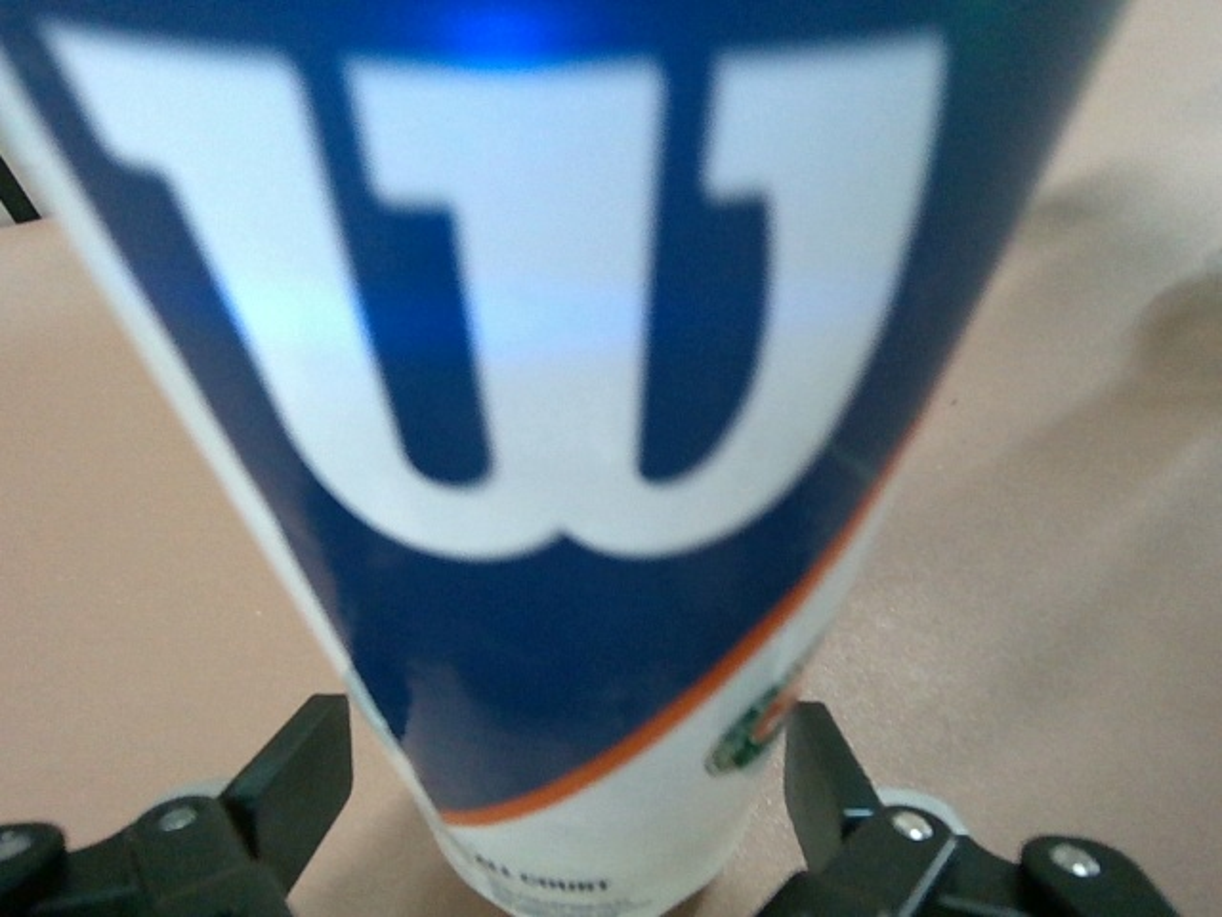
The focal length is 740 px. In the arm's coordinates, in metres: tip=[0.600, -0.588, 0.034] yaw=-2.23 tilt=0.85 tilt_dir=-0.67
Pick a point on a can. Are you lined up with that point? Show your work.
Can: pixel (611, 383)
Spot straight below the gripper: (576, 804)
Offset right in the image ≈ 0.010 m
Offset up in the image ≈ -0.018 m (measured in the arm's xy plane; from this camera angle, the point appears above the landing spot)
Image right, in the arm's axes = (cos(yaw), sin(yaw)) = (cos(-2.23), sin(-2.23)) = (-0.612, -0.790)
Image up, in the arm's axes = (-sin(yaw), cos(yaw)) = (0.790, -0.612)
Move = offset right × image right + offset up × image up = 0.010 × (-0.612, -0.790) + (-0.018) × (0.790, -0.612) = (-0.020, 0.003) m
Target = tip + move = (0.600, -0.588) + (-0.020, 0.003) = (0.580, -0.585) m
Distance to move = √((-0.020)² + 0.003²) = 0.02022 m
Lined up (within 0.02 m)? 0.02022 ≥ 0.02, so no
